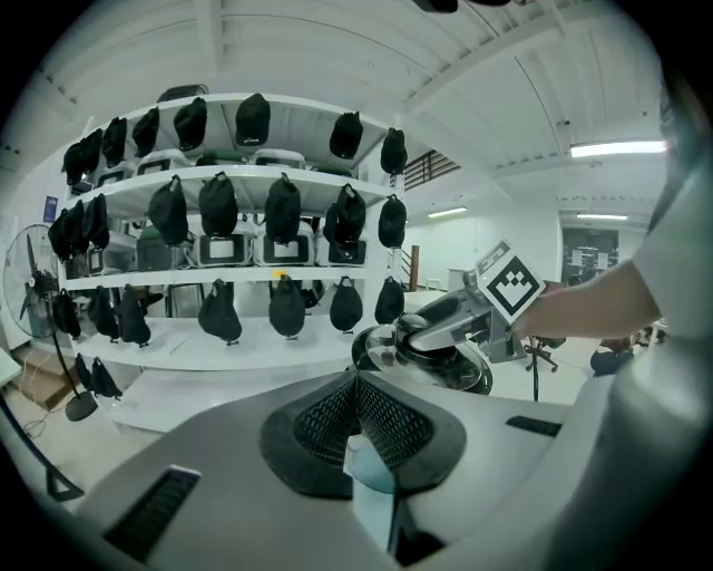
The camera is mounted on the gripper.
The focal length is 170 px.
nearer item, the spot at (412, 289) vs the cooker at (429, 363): cooker at (429, 363)
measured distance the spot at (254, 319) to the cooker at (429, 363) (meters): 1.22
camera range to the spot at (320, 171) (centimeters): 89
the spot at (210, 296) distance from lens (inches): 20
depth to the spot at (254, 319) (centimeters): 110
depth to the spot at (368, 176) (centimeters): 118
